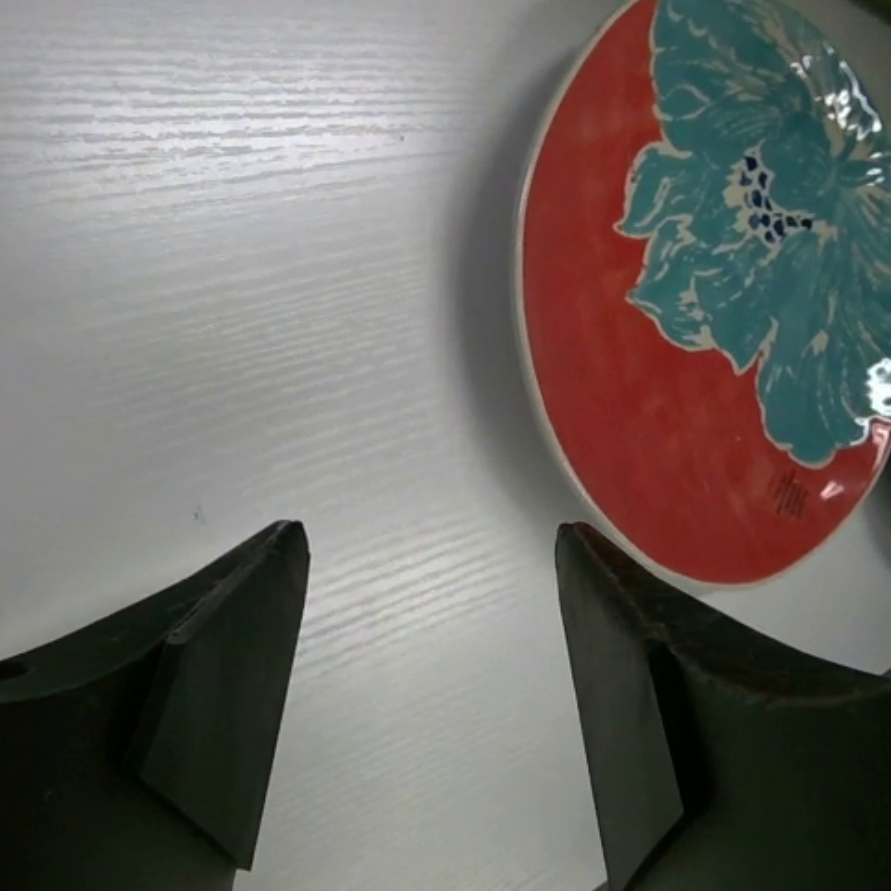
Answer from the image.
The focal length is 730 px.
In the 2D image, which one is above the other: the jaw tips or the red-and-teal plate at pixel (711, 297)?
the red-and-teal plate at pixel (711, 297)
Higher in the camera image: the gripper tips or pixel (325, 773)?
the gripper tips
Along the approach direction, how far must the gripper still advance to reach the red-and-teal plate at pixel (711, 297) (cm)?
approx. 13.4 cm
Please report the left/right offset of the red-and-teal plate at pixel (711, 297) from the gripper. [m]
right: 0.102 m
